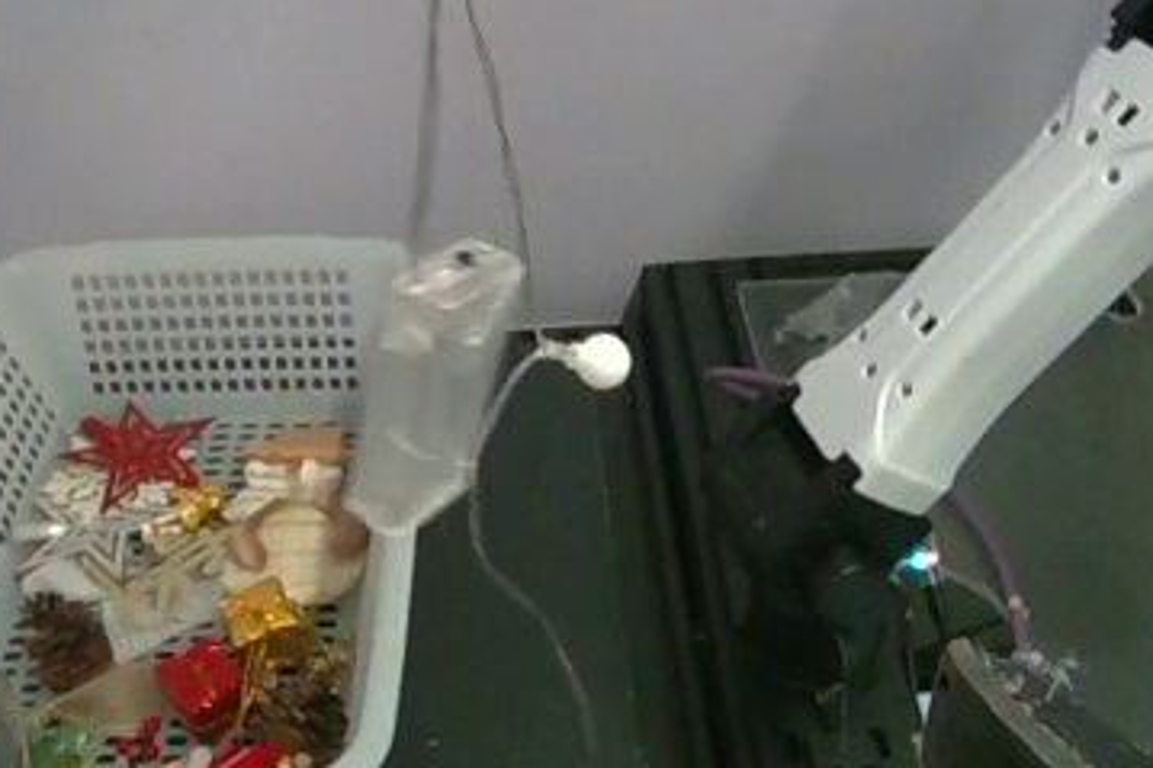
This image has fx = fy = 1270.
the pinecone at (65,631) depth (from camera): 0.606 m
the pinecone at (65,631) span across: 0.035 m
